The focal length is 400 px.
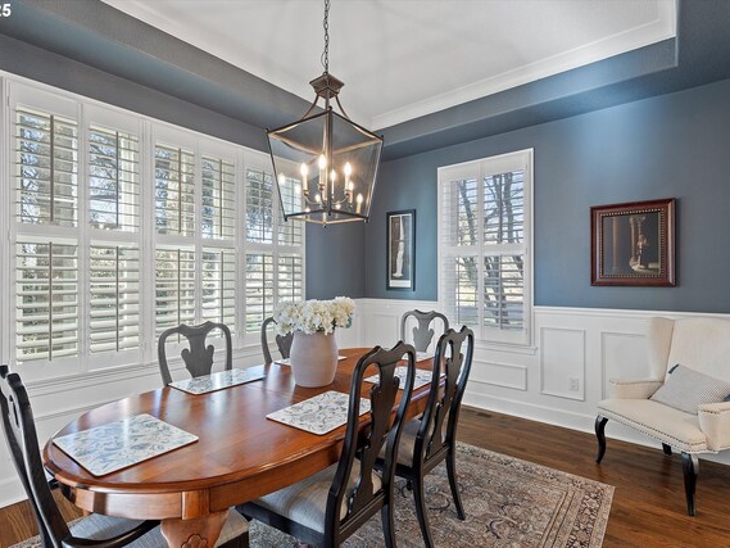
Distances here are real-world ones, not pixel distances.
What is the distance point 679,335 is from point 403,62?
298 cm

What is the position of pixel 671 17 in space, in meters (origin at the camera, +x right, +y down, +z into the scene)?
(2.00, -1.67, 2.60)

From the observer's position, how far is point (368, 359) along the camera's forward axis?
4.65 ft

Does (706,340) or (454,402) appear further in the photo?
(706,340)

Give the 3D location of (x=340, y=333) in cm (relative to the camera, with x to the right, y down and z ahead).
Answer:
(-30, 72, 484)

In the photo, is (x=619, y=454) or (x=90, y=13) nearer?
(x=90, y=13)

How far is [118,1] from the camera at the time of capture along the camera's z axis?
241cm

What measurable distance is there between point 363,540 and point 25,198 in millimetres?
2797

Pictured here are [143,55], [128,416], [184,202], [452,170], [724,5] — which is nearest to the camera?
[128,416]

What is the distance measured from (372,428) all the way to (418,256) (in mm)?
3280

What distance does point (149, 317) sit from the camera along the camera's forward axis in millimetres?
2992

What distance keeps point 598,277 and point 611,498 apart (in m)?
1.78

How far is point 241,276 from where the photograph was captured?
3.68 m

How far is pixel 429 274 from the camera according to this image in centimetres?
456

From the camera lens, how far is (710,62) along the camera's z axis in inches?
106

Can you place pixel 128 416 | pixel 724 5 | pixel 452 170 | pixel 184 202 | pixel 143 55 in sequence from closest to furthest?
pixel 128 416, pixel 724 5, pixel 143 55, pixel 184 202, pixel 452 170

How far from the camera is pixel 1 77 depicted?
233cm

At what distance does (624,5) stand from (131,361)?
4136 millimetres

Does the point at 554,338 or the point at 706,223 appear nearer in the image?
the point at 706,223

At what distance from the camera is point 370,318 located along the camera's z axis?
5094 millimetres

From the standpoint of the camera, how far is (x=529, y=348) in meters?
3.83

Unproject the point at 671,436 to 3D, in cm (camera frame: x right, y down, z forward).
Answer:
(182, 97, 236)

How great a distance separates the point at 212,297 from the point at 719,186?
4.09 meters
